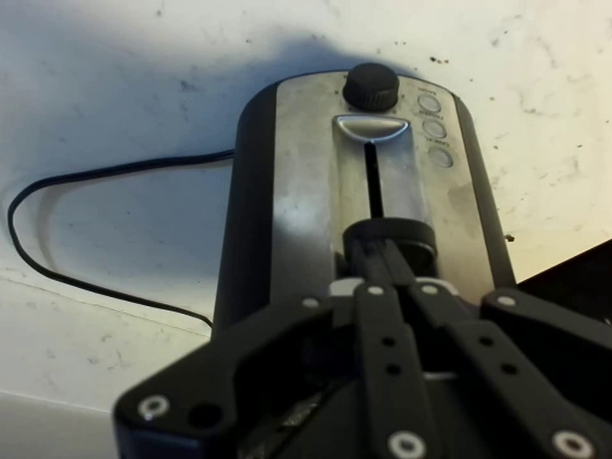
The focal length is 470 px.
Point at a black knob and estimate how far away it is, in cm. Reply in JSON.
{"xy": [371, 81], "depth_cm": 23.5}
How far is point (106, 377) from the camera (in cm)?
49.4
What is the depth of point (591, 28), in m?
0.257
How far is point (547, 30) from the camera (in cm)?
25.8
